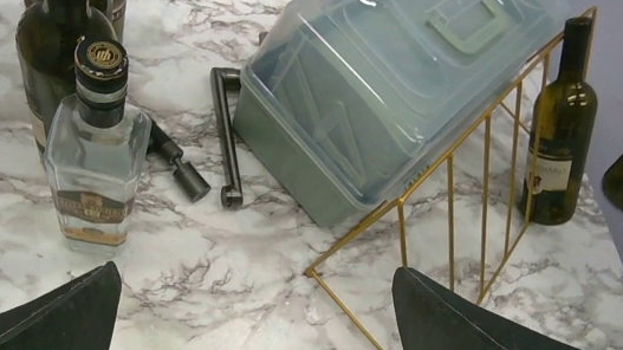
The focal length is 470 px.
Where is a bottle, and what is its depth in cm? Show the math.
Position in the image: (565, 105)
Edges: (542, 224), (583, 16)
Size in the image = √((583 - 542)² + (224 - 16)²) = 212 px
Actual size ≈ 29.3 cm
Depth = focal length × actual size / size in the image = 470 × 29.3 / 212 = 65.0 cm
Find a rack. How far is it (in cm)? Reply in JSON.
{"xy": [505, 118], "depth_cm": 80.9}
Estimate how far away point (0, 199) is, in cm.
47.3
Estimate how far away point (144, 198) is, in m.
0.53
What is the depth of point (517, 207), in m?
0.74
